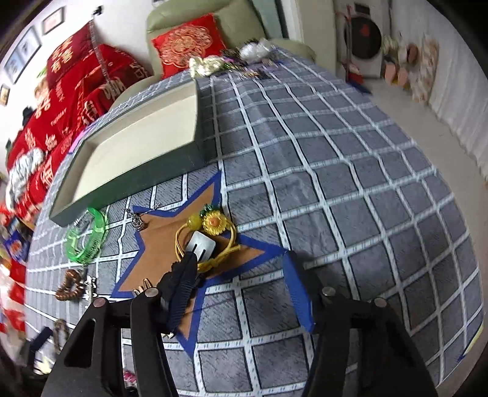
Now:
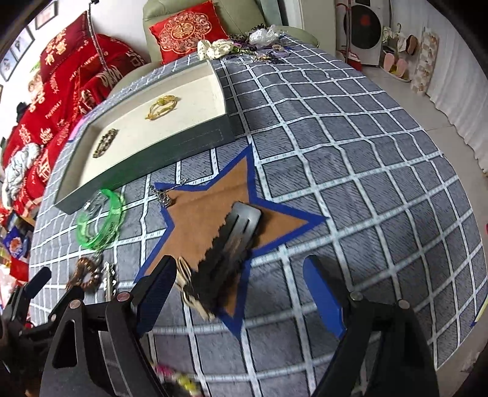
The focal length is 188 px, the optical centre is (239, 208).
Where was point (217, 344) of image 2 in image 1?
[174, 360]
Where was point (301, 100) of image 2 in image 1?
[280, 120]
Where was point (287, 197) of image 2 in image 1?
[248, 227]
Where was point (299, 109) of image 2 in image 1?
[276, 130]
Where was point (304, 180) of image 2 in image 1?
[267, 209]
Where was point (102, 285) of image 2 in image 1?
[85, 296]
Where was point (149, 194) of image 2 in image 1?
[128, 217]
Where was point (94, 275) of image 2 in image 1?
[79, 286]
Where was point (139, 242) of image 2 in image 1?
[116, 260]
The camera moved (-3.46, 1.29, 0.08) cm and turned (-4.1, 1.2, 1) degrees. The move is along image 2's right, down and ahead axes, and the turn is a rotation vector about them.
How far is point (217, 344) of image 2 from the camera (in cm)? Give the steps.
In image 1: (174, 360)
Lens distortion: too large to triangulate
Depth ≈ 10.7 cm
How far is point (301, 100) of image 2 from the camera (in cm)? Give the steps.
In image 1: (280, 120)
Lens distortion: too large to triangulate
Depth ≈ 19.4 cm
